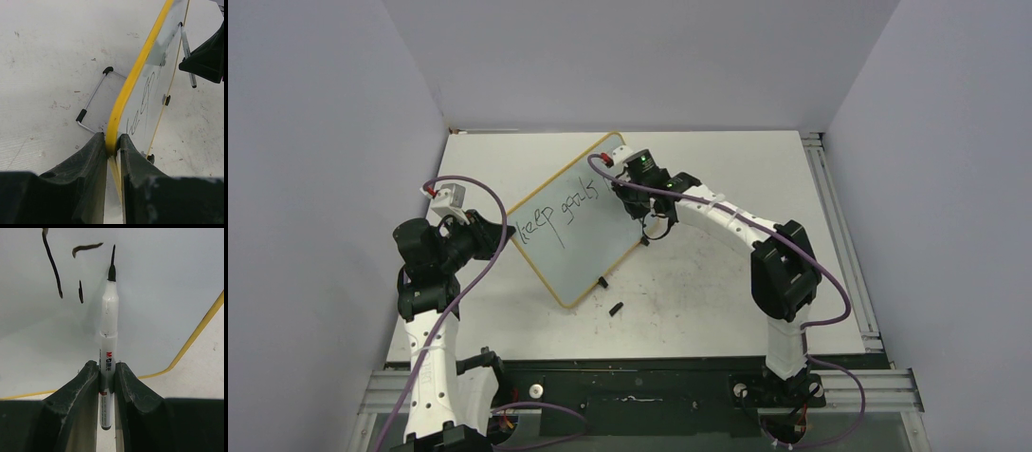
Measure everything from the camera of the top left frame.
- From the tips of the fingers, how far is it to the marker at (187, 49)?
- approx. 0.274 metres
